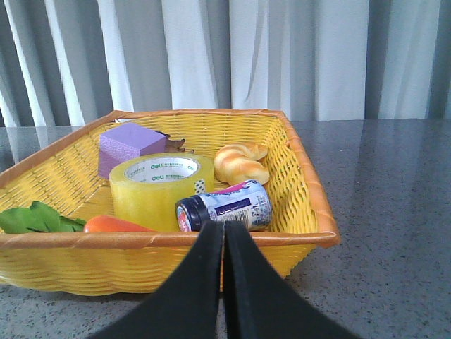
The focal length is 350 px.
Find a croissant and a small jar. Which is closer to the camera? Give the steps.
Croissant: pixel (235, 162), depth: about 42.8 cm
Small jar: pixel (244, 203), depth: about 32.3 cm
Comparison: 32.3 < 42.8
Closer to the camera: small jar
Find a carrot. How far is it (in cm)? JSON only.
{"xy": [101, 222], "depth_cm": 28.5}
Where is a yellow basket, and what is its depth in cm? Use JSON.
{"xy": [94, 264], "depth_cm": 23.8}
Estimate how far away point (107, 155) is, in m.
0.435
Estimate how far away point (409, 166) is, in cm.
49.8
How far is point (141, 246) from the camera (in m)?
0.218
